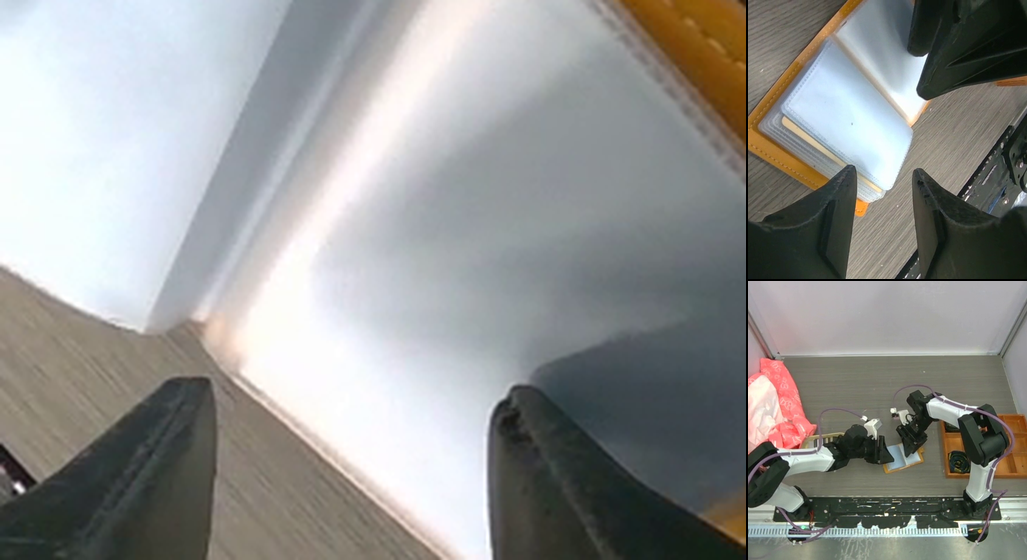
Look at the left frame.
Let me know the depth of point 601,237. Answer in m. about 0.125 m
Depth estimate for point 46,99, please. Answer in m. about 0.146 m
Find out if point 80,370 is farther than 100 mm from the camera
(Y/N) Y
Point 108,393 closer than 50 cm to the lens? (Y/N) Y
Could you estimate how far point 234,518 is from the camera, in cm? about 23.8 cm
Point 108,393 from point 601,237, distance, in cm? about 13.4 cm
